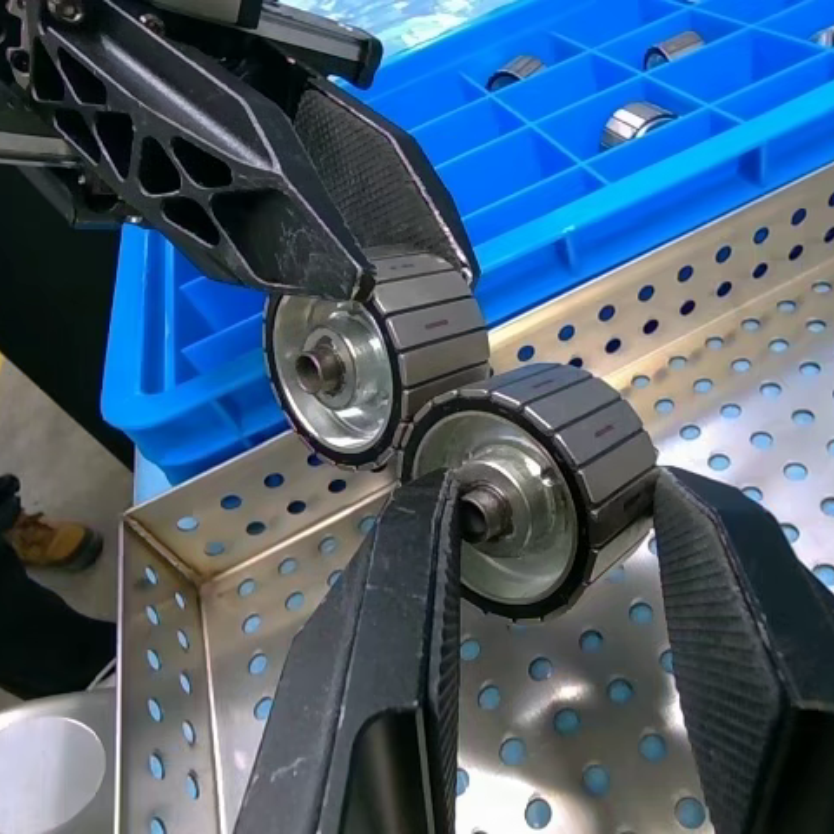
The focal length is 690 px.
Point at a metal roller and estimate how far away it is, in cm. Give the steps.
Location: (551, 456)
Edges: (484, 382), (591, 579)
Apparent span = √((591 - 484)² + (579 - 382)²) = 224 px
True span ≈ 3.3 cm
Depth = focal length · true span / apparent span = 690 · 3.3 / 224 = 10.2 cm
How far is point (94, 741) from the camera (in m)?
0.344
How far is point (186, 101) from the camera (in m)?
0.103
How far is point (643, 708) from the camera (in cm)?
16.5
